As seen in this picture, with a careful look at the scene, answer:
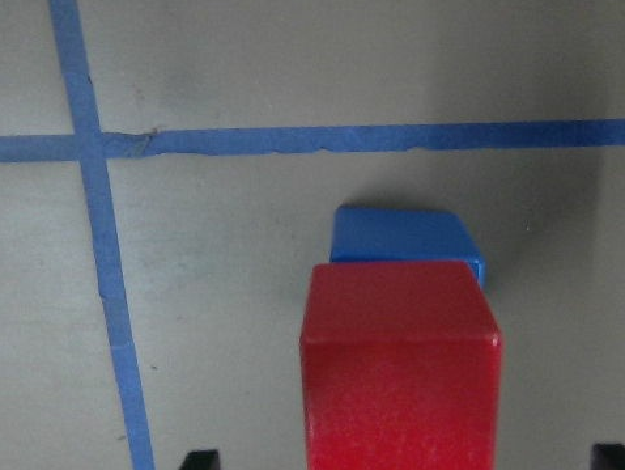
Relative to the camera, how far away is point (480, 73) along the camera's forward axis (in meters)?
0.22

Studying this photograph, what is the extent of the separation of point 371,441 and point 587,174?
5.50 inches

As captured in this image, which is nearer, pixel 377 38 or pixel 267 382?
pixel 377 38

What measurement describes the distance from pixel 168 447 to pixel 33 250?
0.10 m

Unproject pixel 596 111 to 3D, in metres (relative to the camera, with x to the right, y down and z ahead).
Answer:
(0.105, -0.045, 0.218)

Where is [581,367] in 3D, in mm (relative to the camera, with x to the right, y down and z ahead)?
(115, 57, 253)

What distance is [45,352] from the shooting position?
265 mm

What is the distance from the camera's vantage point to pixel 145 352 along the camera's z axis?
26.2cm

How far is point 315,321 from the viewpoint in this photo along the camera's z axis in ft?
0.51

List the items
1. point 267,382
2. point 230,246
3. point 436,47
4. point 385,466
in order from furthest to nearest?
point 267,382 > point 230,246 > point 436,47 > point 385,466

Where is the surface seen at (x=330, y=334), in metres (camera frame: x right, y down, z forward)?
(0.004, 0.024, 0.148)

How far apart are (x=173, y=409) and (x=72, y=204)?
0.320 ft

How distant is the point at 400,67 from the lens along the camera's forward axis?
0.713ft

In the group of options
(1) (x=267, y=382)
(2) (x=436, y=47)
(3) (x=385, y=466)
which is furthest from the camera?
(1) (x=267, y=382)

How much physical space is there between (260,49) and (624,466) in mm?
171

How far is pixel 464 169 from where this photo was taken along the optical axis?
228 mm

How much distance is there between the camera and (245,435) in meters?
0.27

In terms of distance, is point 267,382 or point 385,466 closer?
point 385,466

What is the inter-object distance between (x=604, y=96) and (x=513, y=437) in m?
0.15

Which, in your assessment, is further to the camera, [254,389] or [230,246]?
[254,389]

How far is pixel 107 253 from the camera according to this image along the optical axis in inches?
9.75

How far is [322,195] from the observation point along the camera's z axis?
0.23m

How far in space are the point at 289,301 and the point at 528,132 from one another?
0.12 metres
